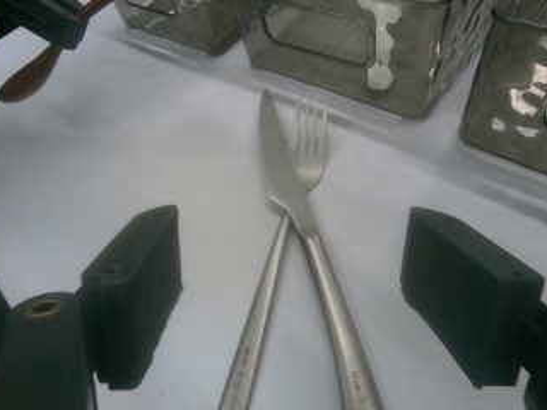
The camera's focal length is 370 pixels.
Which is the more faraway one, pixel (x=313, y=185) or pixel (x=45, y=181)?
pixel (x=45, y=181)
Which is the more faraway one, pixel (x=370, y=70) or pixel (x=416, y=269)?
pixel (x=370, y=70)
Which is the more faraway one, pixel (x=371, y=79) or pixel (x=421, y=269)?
pixel (x=371, y=79)
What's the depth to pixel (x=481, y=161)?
8.4 inches
